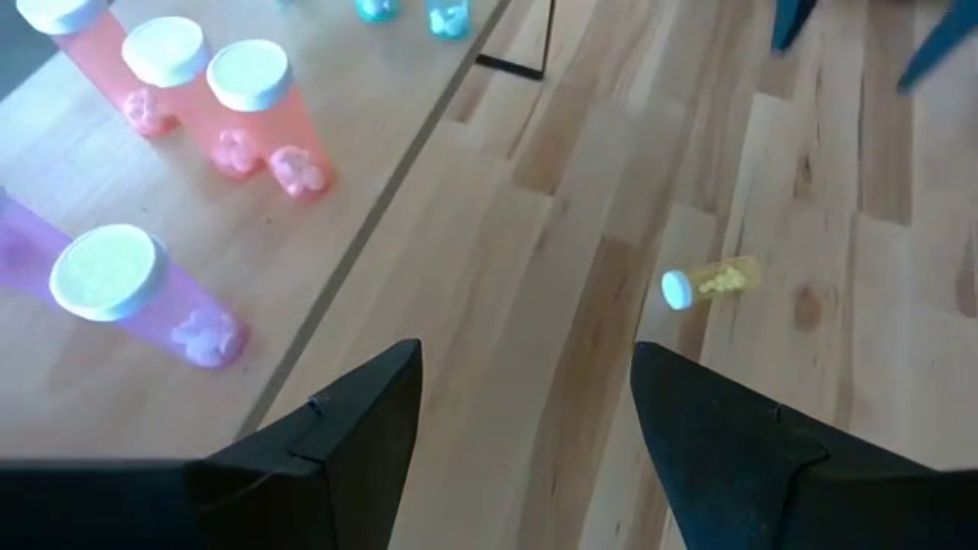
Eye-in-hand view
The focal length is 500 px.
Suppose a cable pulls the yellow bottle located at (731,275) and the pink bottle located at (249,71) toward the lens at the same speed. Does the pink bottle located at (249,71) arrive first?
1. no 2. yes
2.
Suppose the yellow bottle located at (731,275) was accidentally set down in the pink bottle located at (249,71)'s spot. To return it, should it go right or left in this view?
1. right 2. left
1.
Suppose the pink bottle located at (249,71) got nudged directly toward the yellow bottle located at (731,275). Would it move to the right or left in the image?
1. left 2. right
2.
